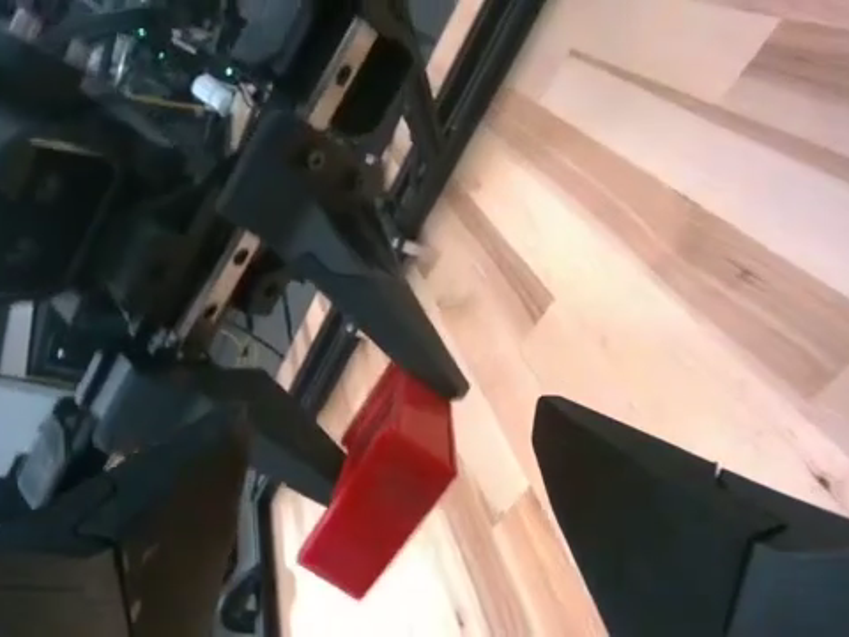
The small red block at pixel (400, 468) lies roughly 0.3 in from the fingertips.
